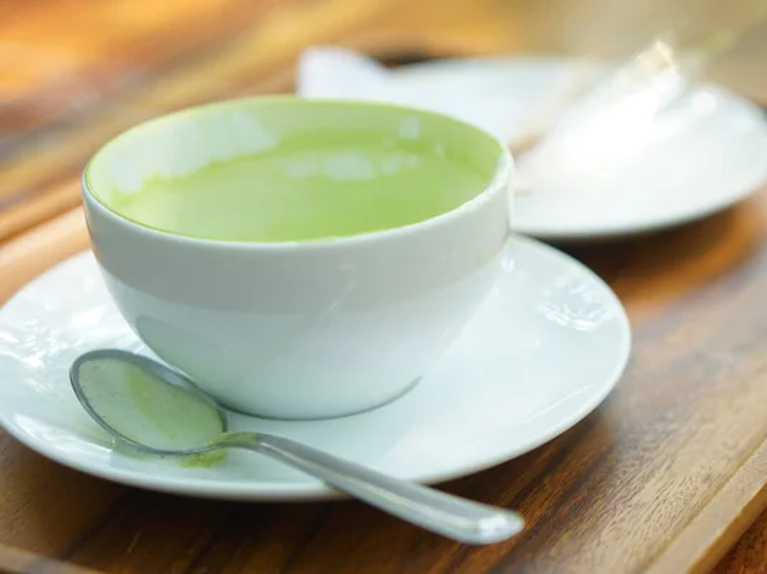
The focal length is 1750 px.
What depth would a depth sensor at the camera report for the white ceramic cup at pixel (295, 287) in cm? Format: JSON
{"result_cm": 41.5}
Answer this for the image: the cup rim at pixel (323, 242) closer to the camera than the spot at (679, 179)? Format: JSON
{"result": true}
Out of the spot at (548, 196) and the spot at (134, 423), which one is the farther away? Format: JSON
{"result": "spot at (548, 196)"}
